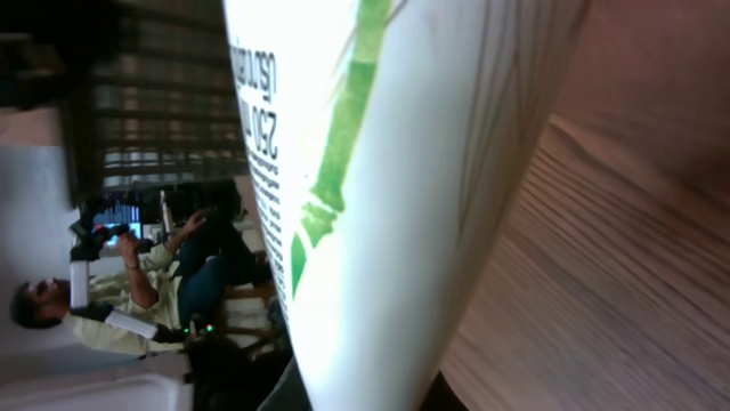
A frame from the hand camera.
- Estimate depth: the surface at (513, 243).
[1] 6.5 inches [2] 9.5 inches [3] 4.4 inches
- [2]
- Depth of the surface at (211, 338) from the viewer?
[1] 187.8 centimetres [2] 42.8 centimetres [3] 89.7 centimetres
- [2]
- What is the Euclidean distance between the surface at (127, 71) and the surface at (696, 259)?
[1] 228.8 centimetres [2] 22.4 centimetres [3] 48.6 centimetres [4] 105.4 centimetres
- [3]
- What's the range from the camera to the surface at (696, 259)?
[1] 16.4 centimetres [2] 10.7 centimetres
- [1]
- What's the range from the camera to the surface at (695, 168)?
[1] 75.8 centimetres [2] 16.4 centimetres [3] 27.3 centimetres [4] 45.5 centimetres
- [2]
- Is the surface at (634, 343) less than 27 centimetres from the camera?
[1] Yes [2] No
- [1]
